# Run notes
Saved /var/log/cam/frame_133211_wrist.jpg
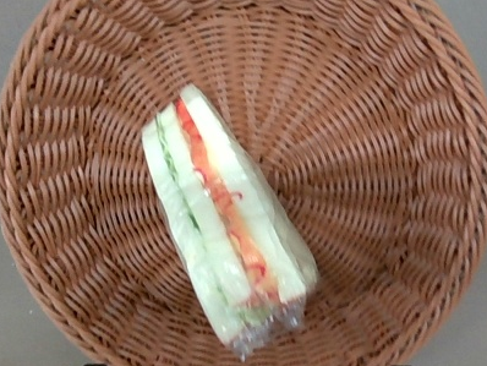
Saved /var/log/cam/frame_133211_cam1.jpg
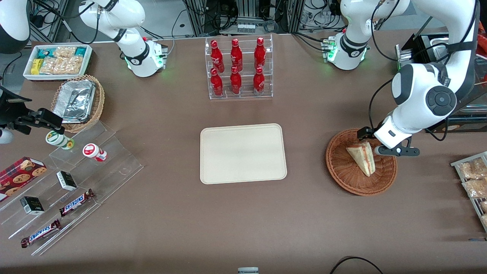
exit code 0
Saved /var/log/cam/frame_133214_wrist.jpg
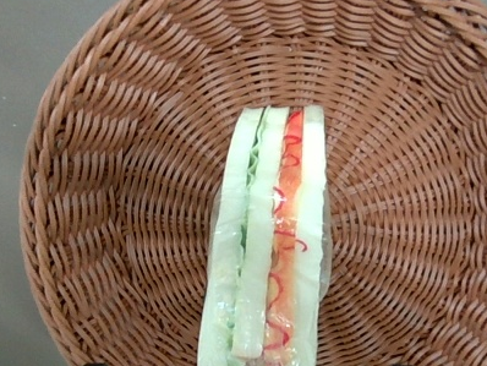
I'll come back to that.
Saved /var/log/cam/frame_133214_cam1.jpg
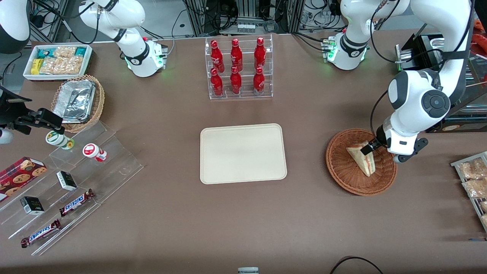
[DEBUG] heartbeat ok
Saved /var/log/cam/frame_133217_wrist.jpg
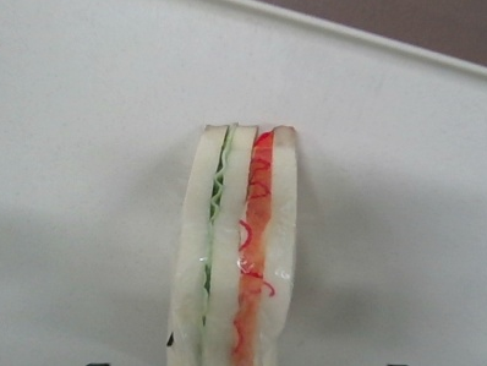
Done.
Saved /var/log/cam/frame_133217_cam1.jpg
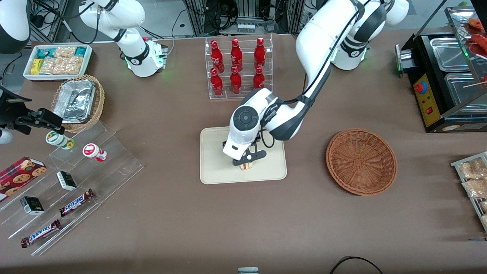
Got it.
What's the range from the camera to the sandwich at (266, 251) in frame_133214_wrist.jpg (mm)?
209mm.
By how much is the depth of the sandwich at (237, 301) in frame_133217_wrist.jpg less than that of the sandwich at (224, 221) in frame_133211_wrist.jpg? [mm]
51mm.
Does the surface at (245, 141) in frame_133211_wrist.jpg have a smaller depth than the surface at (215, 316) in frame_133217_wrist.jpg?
No.
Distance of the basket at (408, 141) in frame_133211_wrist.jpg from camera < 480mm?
Yes.
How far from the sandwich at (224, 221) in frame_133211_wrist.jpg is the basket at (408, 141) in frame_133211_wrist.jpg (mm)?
143mm.
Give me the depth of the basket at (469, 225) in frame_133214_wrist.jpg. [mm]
277mm.
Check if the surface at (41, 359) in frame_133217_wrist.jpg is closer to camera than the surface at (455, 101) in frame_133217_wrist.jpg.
No.
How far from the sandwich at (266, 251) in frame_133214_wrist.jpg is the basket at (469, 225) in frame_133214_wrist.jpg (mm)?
145mm.
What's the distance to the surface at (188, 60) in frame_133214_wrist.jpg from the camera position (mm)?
282mm.
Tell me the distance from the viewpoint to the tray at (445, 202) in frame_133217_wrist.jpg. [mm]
246mm.
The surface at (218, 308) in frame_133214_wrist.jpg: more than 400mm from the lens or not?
No.
